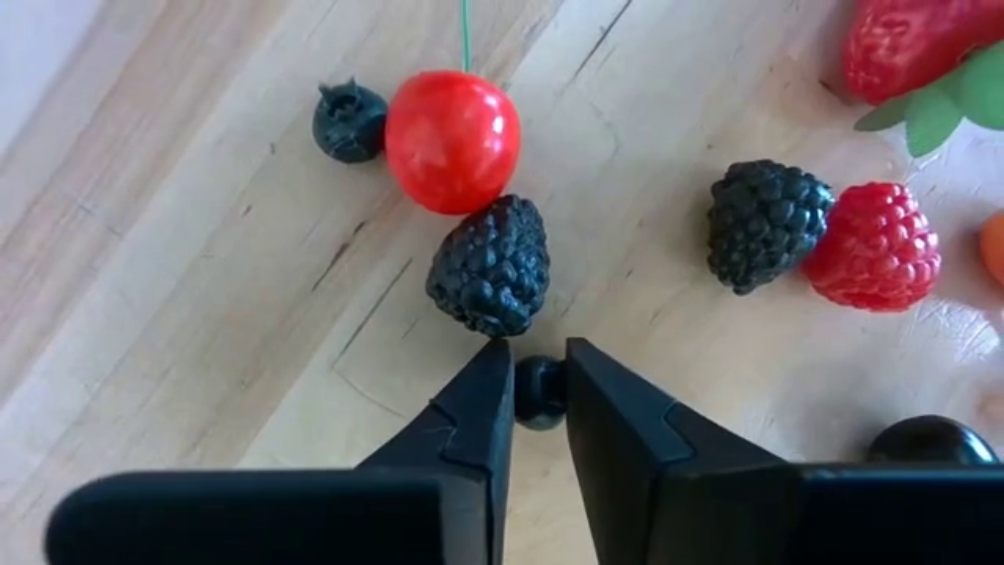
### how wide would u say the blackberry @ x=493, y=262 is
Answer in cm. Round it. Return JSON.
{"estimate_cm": 2}

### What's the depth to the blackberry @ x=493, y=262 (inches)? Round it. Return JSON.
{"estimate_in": 4}

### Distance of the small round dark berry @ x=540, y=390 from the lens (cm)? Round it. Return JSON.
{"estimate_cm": 11}

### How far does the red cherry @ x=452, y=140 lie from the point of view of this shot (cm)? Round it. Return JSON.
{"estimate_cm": 9}

